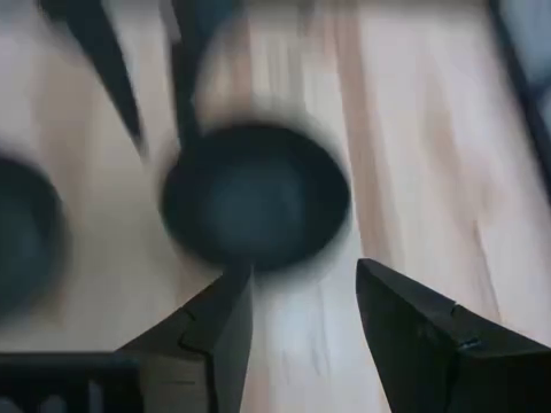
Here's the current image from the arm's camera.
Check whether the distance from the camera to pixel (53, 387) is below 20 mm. No.
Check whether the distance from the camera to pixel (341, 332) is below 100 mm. No.
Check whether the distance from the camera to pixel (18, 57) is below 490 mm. Yes.
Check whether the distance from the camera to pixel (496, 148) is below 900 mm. Yes.
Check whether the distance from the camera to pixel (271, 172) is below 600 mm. Yes.
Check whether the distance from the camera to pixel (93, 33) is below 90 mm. No.
